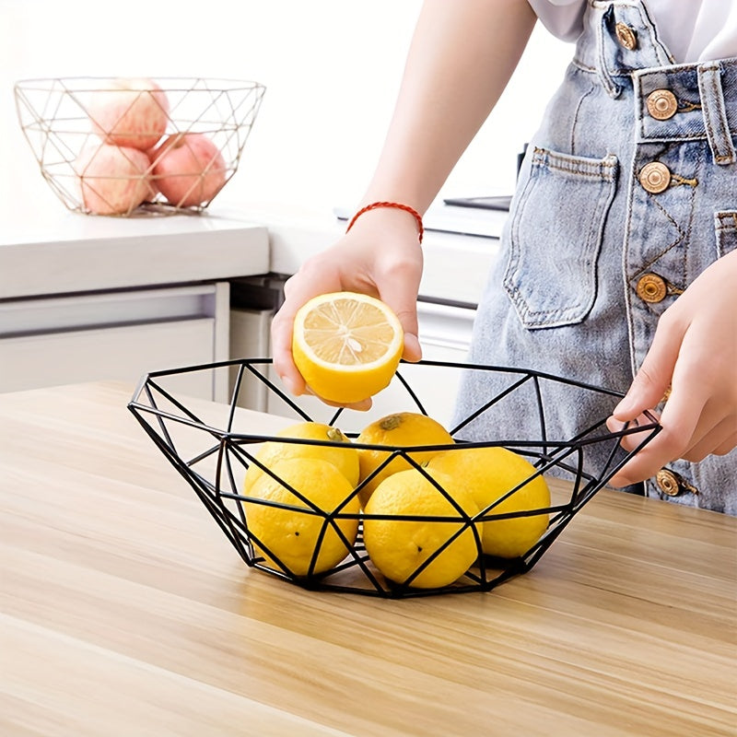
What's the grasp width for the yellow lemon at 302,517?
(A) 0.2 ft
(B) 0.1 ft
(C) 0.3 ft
(A)
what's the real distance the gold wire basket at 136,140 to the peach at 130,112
0.1 ft
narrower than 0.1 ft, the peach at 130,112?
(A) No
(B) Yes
(A)
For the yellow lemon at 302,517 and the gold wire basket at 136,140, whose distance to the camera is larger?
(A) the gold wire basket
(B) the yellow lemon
(A)
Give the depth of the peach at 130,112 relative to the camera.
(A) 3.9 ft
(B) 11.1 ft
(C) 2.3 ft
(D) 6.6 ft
(D)
